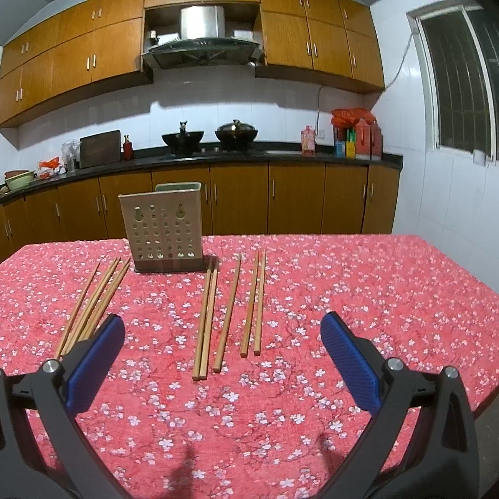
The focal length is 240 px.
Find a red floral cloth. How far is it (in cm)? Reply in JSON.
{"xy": [268, 427], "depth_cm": 16.2}
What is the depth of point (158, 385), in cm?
20.5
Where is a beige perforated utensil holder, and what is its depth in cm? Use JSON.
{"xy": [164, 219], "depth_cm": 37.2}
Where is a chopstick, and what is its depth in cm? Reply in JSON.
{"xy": [217, 366], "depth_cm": 22.5}
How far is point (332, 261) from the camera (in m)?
0.431
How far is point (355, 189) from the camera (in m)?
1.547
